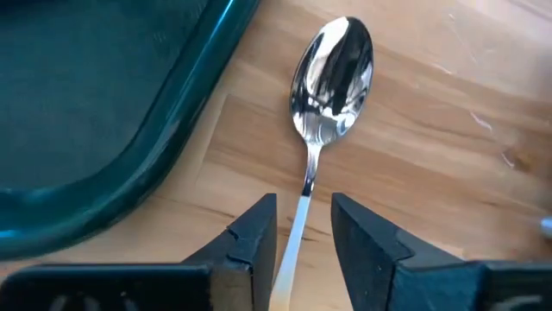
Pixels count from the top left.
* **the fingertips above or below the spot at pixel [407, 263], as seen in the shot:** above
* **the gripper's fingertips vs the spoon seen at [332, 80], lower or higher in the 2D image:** lower
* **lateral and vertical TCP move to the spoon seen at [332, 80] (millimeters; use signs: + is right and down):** (+12, -44)
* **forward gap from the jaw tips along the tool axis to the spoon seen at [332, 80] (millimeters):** 32
